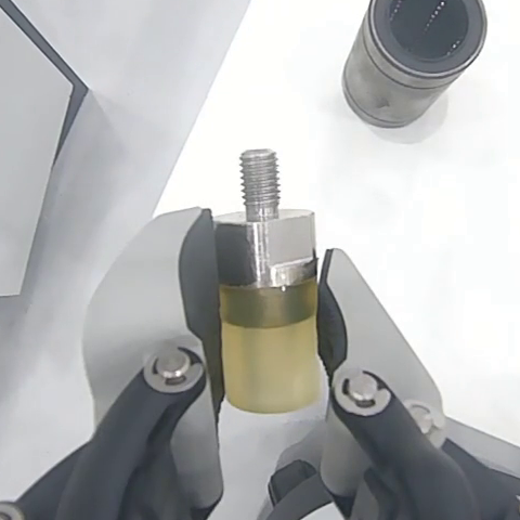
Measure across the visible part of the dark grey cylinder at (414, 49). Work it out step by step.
True size ≈ 4.7 cm
Endpoints: (369, 7), (451, 84)
Apparent size = √((451 - 369)² + (84 - 7)²) = 112 px
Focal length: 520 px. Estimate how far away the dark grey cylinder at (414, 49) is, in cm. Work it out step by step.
Distance from the camera = focal length · true size / apparent size = 520 · 4.7 / 112 = 21.8 cm
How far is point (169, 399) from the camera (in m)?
0.08
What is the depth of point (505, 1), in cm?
29.1
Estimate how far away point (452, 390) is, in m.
0.28
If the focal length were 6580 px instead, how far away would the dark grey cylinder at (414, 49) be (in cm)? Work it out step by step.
Distance from the camera = focal length · true size / apparent size = 6580 · 4.7 / 112 = 276.1 cm
